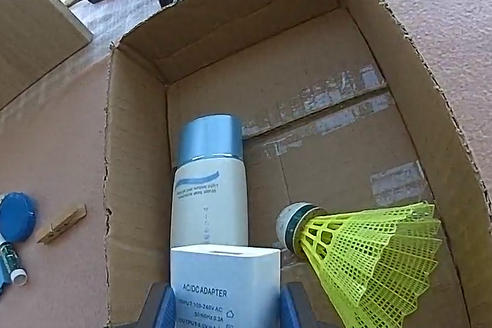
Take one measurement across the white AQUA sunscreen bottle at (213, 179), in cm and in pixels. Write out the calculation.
Real size: about 4.1 cm
Endpoints: (174, 181), (246, 179)
Size in pixels = sqrt((246 - 174)^2 + (181 - 179)^2) = 72 px
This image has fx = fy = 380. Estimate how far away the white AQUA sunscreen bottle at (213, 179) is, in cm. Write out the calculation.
Depth = focal length * real size / size in pixels = 380 * 4.1 / 72 = 21.6 cm
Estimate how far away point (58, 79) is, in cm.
41.1
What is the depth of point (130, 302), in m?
0.190
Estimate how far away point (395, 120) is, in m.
0.197
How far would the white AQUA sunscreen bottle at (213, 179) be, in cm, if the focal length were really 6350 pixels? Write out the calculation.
Depth = focal length * real size / size in pixels = 6350 * 4.1 / 72 = 361.6 cm
